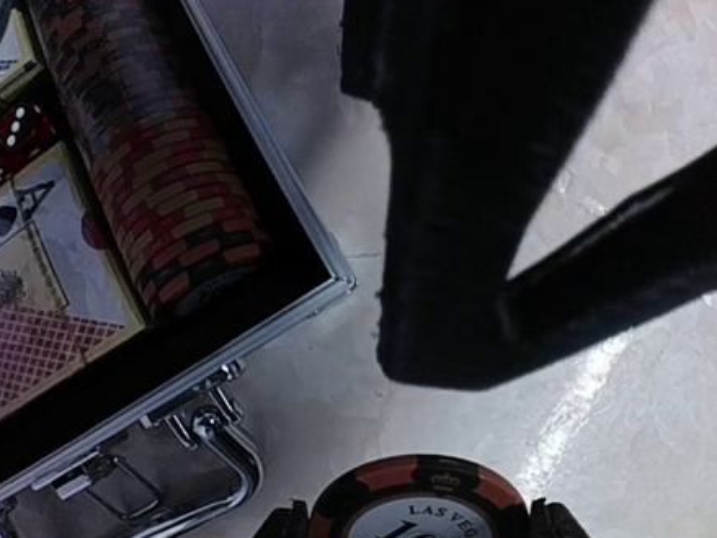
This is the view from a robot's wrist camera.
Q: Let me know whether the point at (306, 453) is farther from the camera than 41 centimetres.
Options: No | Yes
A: No
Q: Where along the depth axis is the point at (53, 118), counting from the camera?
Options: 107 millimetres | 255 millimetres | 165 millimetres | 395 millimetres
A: 165 millimetres
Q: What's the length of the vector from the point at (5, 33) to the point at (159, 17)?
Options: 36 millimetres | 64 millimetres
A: 64 millimetres
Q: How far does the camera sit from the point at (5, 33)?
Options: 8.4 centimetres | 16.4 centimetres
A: 16.4 centimetres
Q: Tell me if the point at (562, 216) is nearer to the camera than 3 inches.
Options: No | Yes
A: No
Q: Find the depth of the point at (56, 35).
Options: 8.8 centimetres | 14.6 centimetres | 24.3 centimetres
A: 14.6 centimetres
